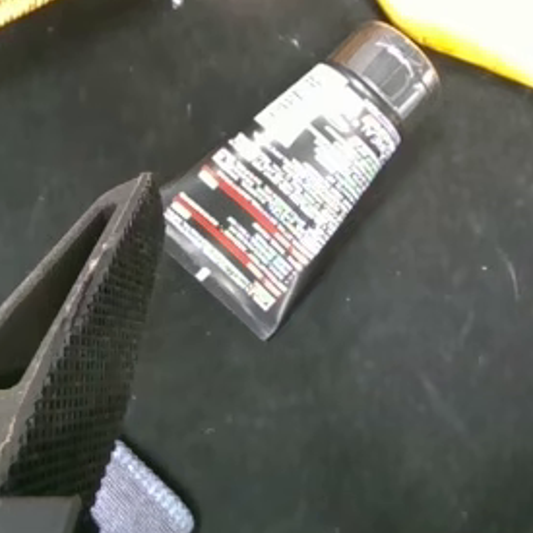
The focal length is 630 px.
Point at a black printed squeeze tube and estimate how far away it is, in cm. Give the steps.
Position in the image: (262, 202)
Edges: (203, 286), (377, 24)
Size in the image = sqrt((377 - 203)**2 + (286 - 24)**2) = 315 px
True size ~ 12.9 cm
Distance from the camera = focal length * true size / size in the image = 630 * 12.9 / 315 = 25.8 cm
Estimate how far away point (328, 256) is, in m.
0.27
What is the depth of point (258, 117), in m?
0.26
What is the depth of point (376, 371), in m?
0.26
